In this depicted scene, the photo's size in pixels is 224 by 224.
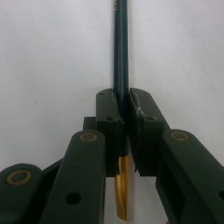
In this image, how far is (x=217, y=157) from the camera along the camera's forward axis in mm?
111

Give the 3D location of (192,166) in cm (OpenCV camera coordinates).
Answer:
(2.3, 1.6, 5.9)

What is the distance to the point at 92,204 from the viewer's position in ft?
0.156

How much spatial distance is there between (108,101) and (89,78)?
0.027 meters

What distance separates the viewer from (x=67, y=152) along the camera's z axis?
6.5 centimetres

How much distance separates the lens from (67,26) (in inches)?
4.12

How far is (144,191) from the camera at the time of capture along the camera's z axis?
4.39 inches

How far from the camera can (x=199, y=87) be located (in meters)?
0.108

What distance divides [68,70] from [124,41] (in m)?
0.033

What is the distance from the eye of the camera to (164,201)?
74 millimetres

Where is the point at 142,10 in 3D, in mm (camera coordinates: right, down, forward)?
(16, -52, 104)

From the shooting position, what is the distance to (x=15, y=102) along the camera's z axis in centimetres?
10.8

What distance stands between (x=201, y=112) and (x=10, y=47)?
4.20 inches

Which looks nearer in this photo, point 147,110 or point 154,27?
point 147,110

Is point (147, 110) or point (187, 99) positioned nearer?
point (147, 110)

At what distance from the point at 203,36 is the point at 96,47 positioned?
55mm
